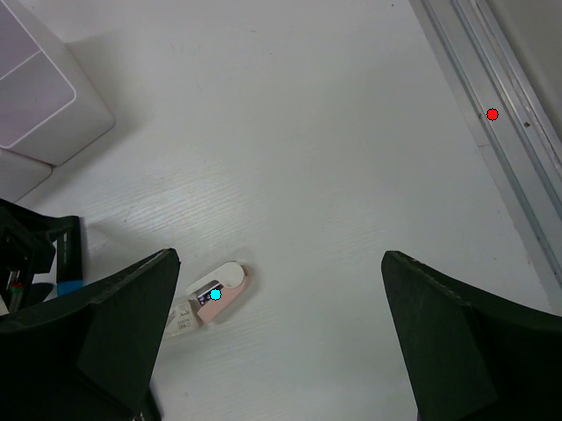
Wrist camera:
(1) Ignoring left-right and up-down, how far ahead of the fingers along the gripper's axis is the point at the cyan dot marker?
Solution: About 78 mm
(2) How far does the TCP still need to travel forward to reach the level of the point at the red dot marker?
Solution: About 248 mm
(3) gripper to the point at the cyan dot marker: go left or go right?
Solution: Left
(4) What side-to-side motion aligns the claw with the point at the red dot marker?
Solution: Right by 236 mm
